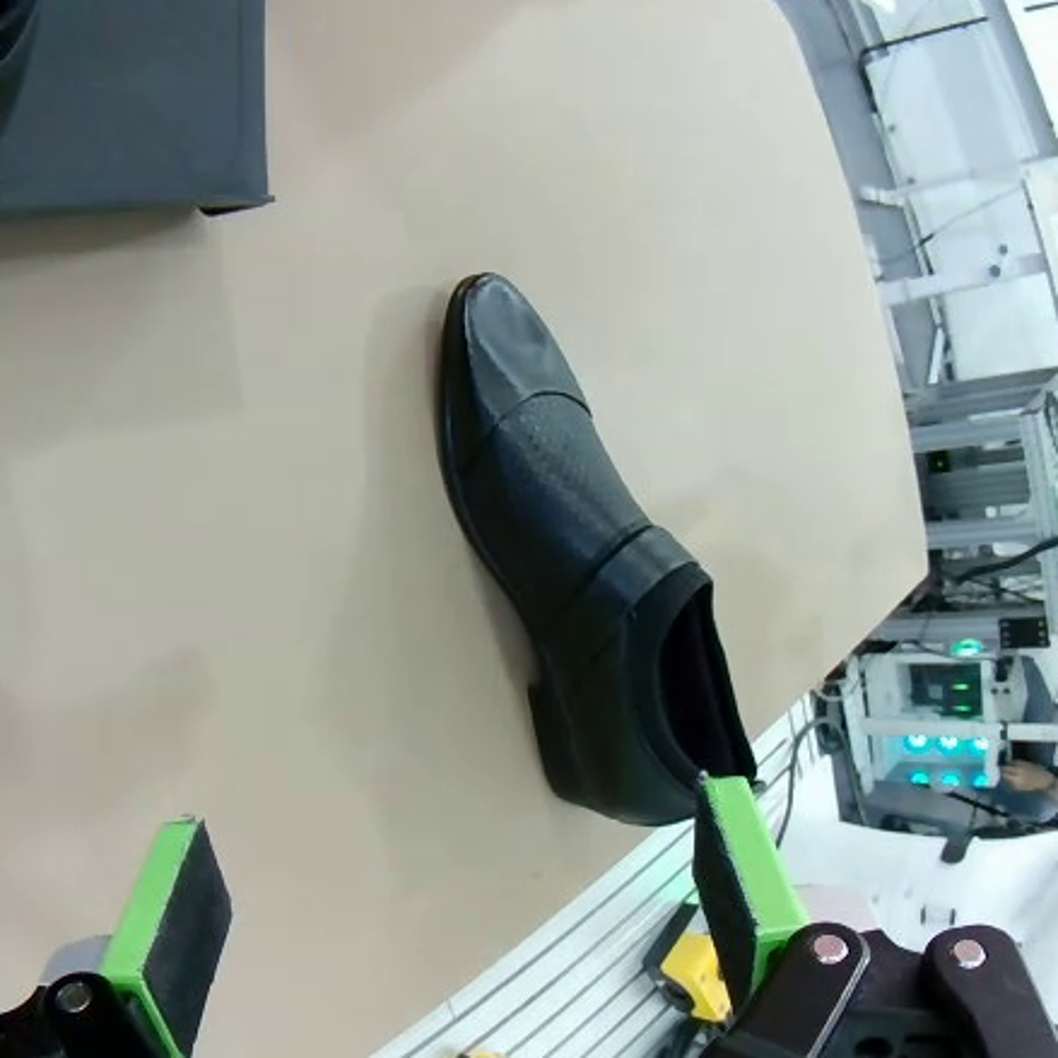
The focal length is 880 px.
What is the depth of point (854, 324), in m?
0.705
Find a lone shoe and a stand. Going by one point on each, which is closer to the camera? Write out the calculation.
Lone shoe: pixel (601, 586), depth ≈ 36.5 cm
Stand: pixel (153, 104), depth ≈ 24.2 cm
Depths: 24.2 < 36.5
Closer: stand
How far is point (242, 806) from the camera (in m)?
0.330
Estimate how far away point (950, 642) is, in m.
2.358
